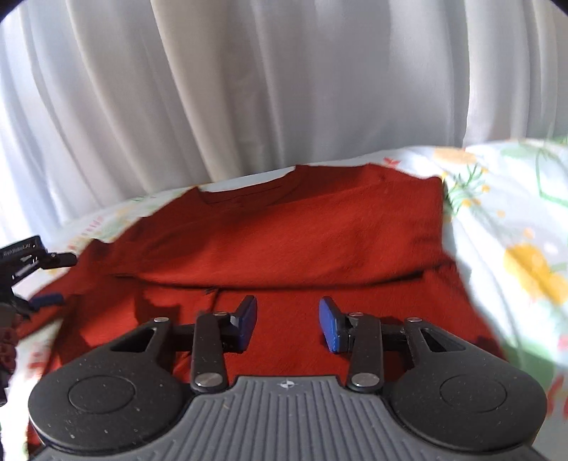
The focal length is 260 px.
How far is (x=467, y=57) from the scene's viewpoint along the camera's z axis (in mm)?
283

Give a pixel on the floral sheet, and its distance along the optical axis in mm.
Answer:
(515, 248), 179 mm

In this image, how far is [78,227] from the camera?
0.52 meters

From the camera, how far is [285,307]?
0.21 metres

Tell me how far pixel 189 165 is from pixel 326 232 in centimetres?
36.3

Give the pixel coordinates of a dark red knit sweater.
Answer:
(284, 241)

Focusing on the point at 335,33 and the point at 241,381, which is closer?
the point at 241,381

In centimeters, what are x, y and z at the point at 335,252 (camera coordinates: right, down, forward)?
(4.1, 0.8, 23.2)

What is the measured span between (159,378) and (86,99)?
2.015 feet

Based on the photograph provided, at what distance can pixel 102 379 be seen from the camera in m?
0.05

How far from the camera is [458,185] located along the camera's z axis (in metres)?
0.26

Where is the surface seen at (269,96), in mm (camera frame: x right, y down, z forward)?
(-31, -245, 398)

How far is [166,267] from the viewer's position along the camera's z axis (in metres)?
0.28

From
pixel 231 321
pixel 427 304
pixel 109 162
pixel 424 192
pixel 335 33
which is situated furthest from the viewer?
pixel 109 162

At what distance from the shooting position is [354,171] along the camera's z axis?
0.34 metres

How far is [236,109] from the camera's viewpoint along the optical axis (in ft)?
1.37

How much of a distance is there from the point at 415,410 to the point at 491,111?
0.52 metres

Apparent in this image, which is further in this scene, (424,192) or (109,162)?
(109,162)

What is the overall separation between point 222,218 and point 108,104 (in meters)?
0.36
